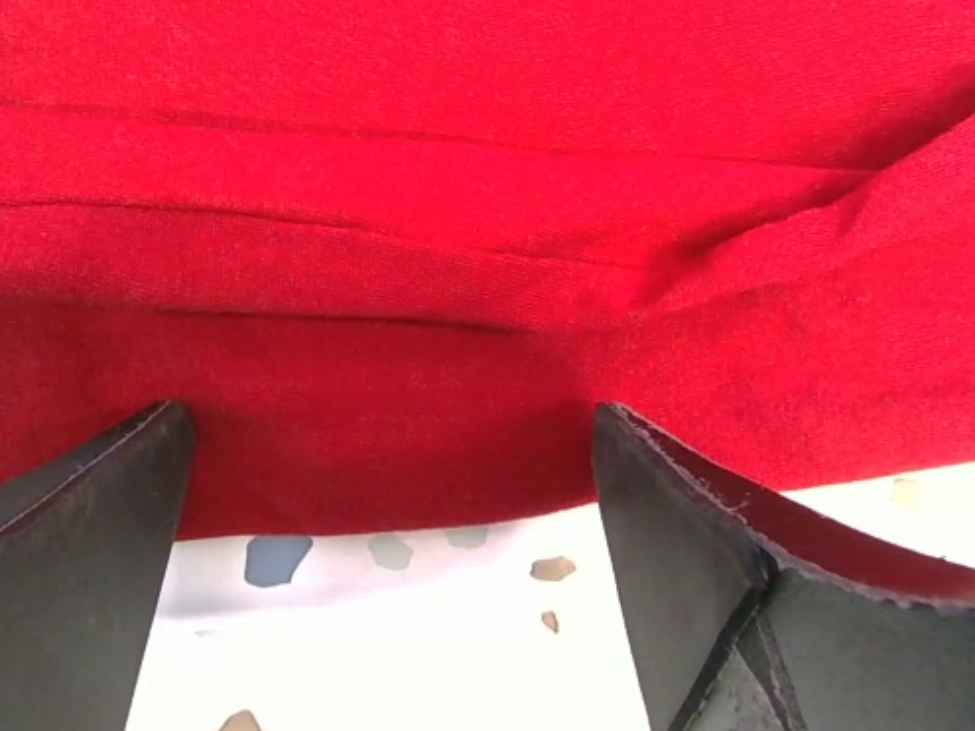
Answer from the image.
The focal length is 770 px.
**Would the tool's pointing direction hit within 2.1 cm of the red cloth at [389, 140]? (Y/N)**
N

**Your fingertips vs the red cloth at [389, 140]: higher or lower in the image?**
The fingertips are lower in the image.

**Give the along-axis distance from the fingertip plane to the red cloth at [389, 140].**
Looking down the gripper's axis, the fingertips are behind the red cloth at [389, 140] by 42 mm.

